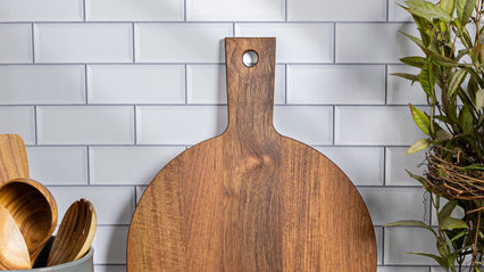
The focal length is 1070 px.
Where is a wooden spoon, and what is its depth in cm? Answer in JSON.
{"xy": [30, 211], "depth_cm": 130.7}
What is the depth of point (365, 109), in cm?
141.0
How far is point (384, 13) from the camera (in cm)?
138.6
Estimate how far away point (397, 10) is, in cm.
138.6
